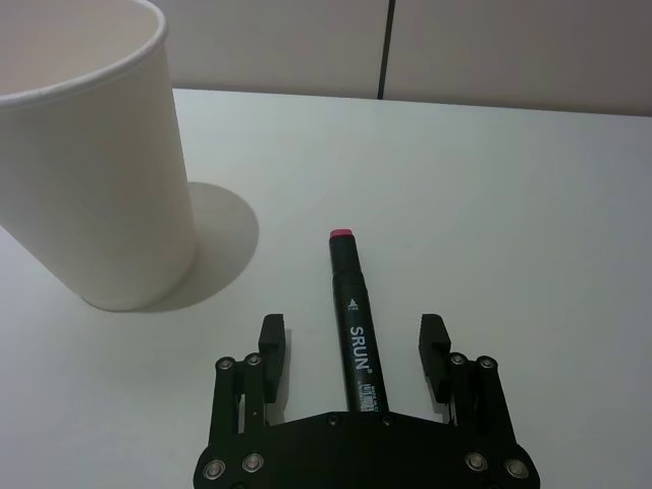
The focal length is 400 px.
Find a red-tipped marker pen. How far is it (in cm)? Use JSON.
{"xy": [361, 361], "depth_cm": 15.8}
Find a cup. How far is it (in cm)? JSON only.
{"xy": [96, 199], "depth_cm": 13.2}
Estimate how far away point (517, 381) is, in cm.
16.9
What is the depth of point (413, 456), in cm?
10.4
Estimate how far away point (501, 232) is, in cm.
22.4
